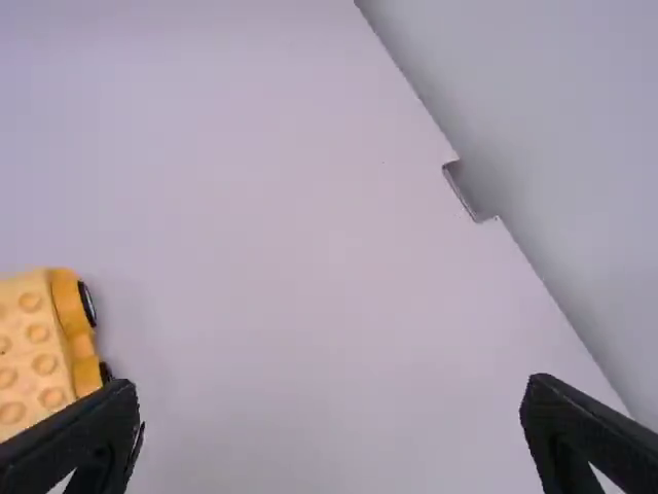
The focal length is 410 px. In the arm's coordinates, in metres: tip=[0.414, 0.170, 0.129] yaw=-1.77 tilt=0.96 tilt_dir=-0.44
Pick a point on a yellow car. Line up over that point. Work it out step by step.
Yellow car: pixel (51, 365)
Going straight down, the gripper lands at: (242, 434)
Offset right in the picture ≈ -0.097 m
Offset up in the picture ≈ 0.026 m
Picture right, in the arm's axes = (cos(yaw), sin(yaw)) = (cos(-1.77), sin(-1.77)) = (-0.198, -0.980)
Picture up, in the arm's axes = (-sin(yaw), cos(yaw)) = (0.980, -0.198)
Move = offset right · picture right + offset up · picture up = -0.097 · (-0.198, -0.980) + 0.026 · (0.980, -0.198) = (0.045, 0.090) m
Target = tip + move = (0.414, 0.170) + (0.045, 0.090) = (0.459, 0.260) m
Distance to move = √(0.045² + 0.090²) = 0.101 m
Lined up already (within 0.02 m)? 0.101 ≥ 0.02, so no
